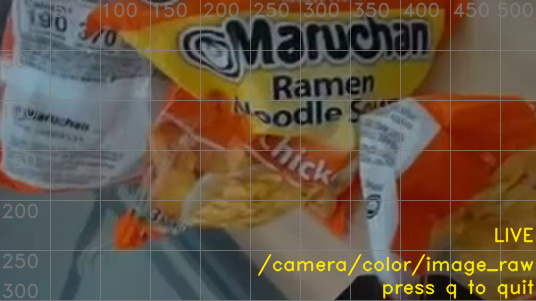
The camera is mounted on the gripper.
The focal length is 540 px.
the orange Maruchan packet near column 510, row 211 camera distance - 11.2 centimetres
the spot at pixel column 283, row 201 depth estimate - 20.0 centimetres
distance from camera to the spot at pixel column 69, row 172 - 20.6 centimetres
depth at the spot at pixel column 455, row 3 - 20.2 centimetres
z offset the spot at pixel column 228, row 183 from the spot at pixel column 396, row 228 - 10.1 centimetres
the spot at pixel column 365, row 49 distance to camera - 18.7 centimetres
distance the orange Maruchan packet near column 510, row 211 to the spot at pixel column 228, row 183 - 10.7 centimetres
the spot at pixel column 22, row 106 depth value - 19.5 centimetres
